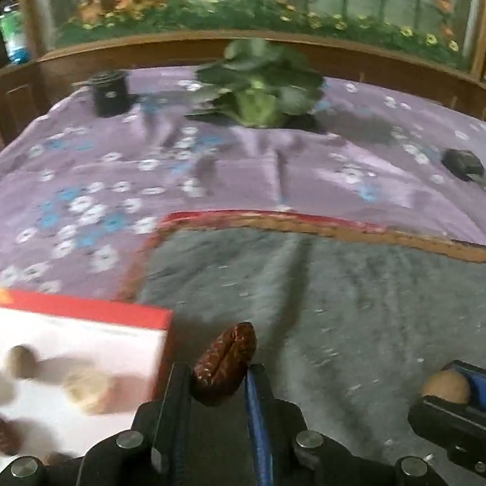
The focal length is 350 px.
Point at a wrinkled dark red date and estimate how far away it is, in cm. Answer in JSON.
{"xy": [225, 363], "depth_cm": 11.4}
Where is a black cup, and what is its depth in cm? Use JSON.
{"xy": [110, 93], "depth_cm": 42.3}
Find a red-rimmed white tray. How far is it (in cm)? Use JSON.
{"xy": [41, 303], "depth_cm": 20.6}
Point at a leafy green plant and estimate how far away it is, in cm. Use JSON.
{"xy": [260, 79], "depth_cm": 34.5}
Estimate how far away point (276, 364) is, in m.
0.198
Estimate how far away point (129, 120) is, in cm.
43.1
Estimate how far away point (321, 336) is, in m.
0.210
